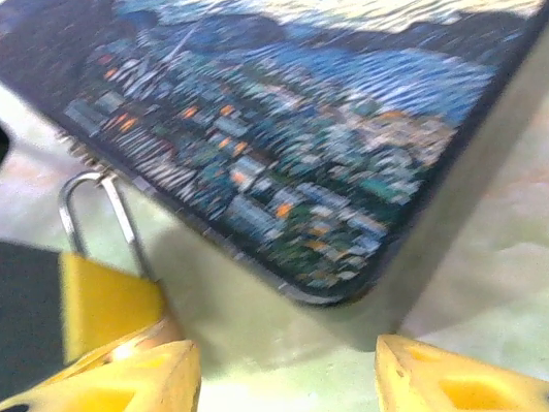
[request] What distance separates the painted box at (286, 106) from the camera, in inches? Reply in plain English.
[reply] Measured from the camera, the painted box at (286, 106) is 4.5 inches away.
[request] Which one is closer up, the spot at pixel (180, 298) or the spot at pixel (125, 146)? Reply in plain English.
[reply] Looking at the spot at pixel (180, 298) and the spot at pixel (125, 146), what sits nearer the lens is the spot at pixel (125, 146).
[request] Please report the distance between the lens and the spot at pixel (226, 409). Use inches. Reply in plain English.
[reply] From where the picture was taken, the spot at pixel (226, 409) is about 6.5 inches away.
